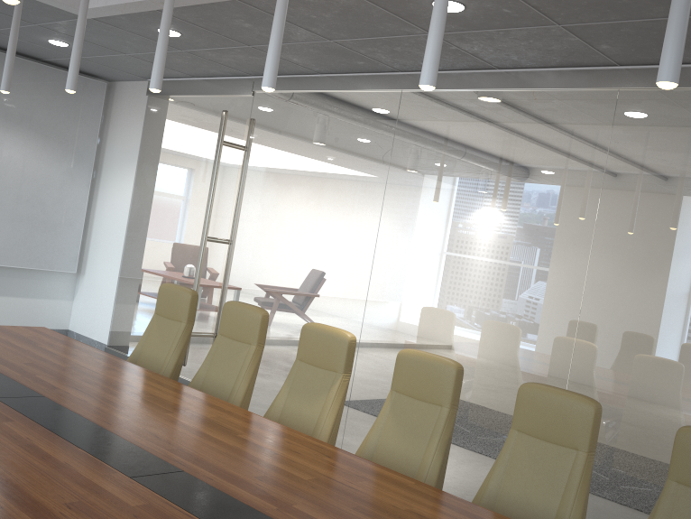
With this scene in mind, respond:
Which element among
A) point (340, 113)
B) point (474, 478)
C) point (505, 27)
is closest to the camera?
point (505, 27)

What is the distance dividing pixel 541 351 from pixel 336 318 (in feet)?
6.81

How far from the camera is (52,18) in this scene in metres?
7.24

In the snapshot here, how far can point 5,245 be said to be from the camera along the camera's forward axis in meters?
9.54

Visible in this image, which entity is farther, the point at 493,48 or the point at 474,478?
the point at 474,478

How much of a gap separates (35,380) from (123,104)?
252 inches

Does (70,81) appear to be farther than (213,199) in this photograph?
No

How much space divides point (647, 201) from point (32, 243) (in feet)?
23.9

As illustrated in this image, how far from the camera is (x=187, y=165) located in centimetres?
908

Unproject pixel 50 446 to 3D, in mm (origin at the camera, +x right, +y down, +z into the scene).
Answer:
(-1235, 780, 3335)

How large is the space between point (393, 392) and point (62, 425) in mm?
1826

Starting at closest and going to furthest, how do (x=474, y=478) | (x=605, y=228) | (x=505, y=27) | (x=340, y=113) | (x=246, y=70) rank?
(x=505, y=27) → (x=605, y=228) → (x=474, y=478) → (x=340, y=113) → (x=246, y=70)

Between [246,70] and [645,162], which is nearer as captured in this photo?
[645,162]

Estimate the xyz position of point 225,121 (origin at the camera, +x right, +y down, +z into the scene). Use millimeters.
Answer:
(-1262, -1456, 8423)

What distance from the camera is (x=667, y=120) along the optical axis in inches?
216

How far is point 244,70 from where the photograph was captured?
8.19 meters

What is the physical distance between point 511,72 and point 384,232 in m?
1.73

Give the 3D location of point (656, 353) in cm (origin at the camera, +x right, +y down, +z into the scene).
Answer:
(208, 63, 538)

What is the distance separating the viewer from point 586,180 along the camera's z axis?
5.84 meters

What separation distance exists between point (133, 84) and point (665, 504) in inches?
330

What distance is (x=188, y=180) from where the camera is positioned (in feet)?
29.7

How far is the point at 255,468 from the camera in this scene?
352 centimetres

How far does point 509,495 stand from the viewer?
3943 millimetres
